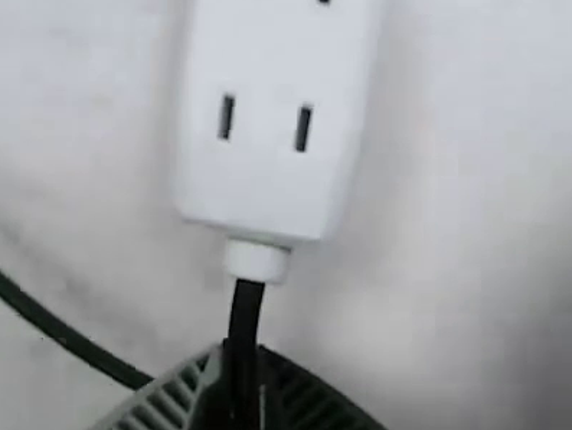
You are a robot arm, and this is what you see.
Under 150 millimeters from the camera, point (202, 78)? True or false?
True
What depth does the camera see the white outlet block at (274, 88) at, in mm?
104
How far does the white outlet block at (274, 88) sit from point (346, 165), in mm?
17
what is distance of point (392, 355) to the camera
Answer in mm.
156
